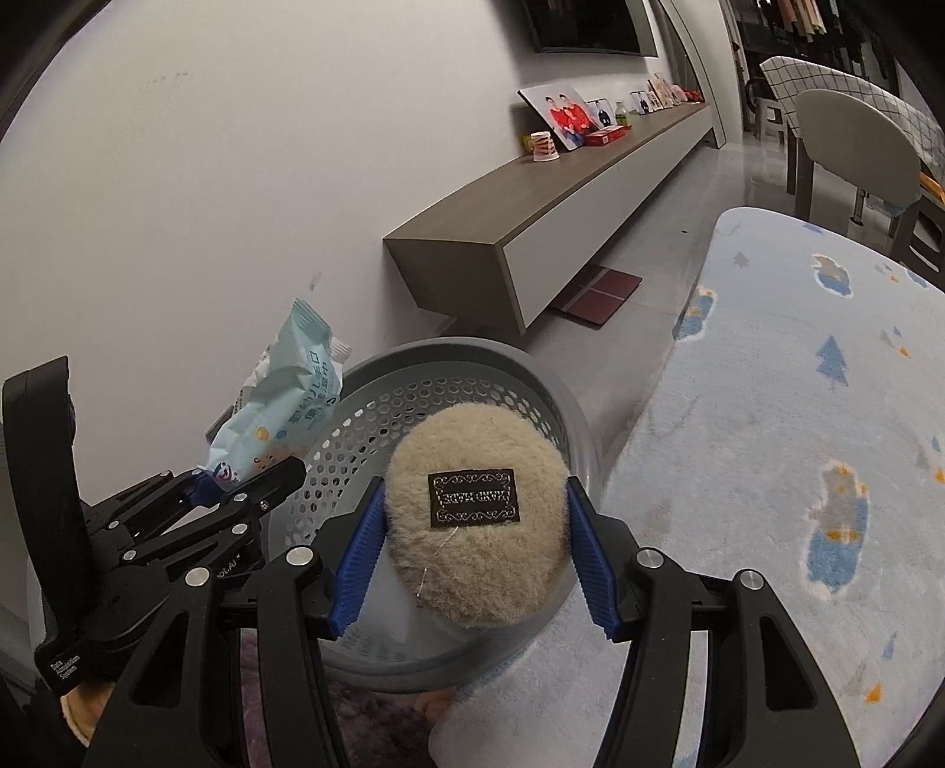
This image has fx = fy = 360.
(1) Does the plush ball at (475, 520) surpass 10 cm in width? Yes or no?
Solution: No.
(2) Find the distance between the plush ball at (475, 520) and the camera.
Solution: About 10.1 cm.
